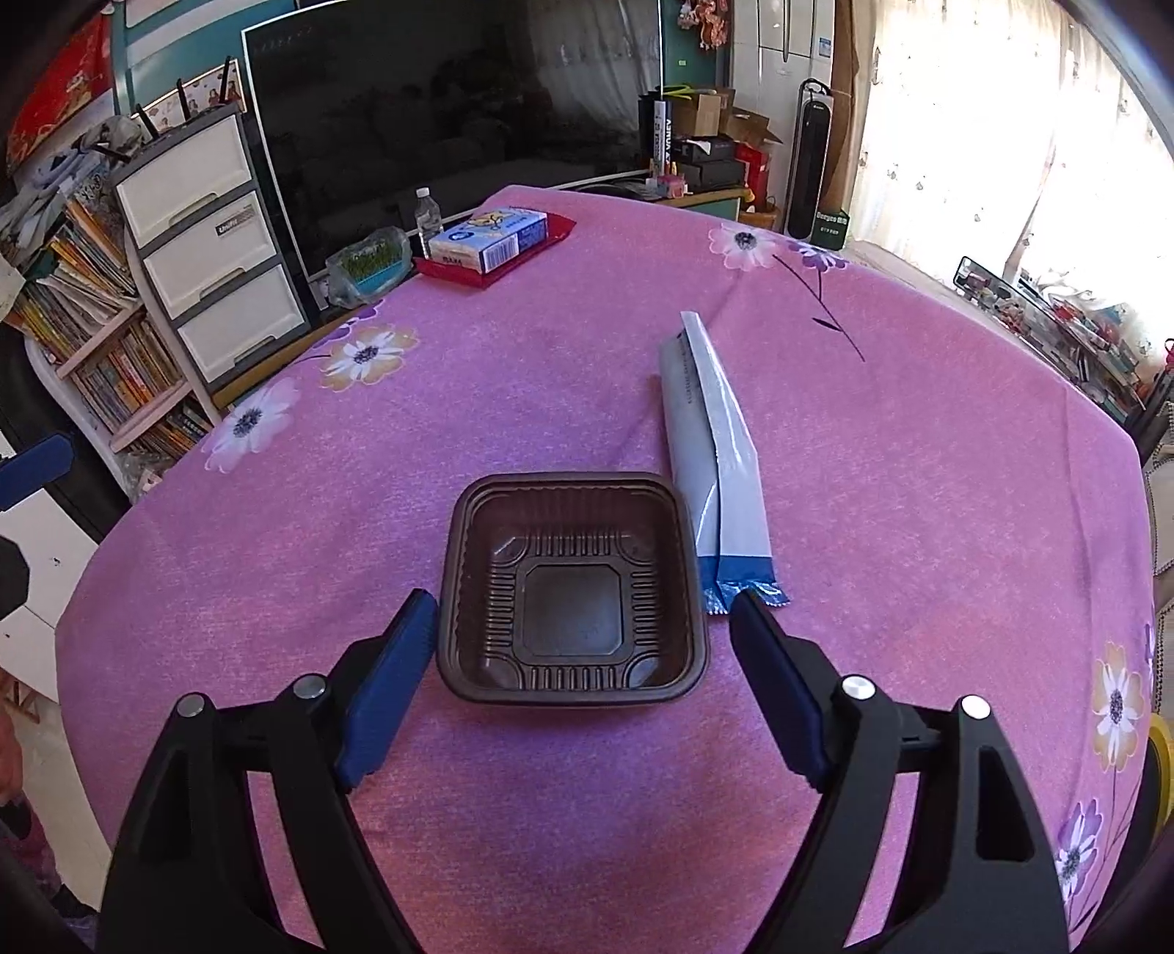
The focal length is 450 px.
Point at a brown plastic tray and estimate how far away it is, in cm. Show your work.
Location: (569, 591)
Edge pixels: (442, 589), (699, 589)
Apparent span = 699 − 442 = 257 px
True span ≈ 7.0 cm
Distance = focal length × true span / apparent span = 450 × 7.0 / 257 = 12.3 cm
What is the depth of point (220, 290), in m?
0.72
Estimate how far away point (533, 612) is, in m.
0.13
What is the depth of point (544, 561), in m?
0.14
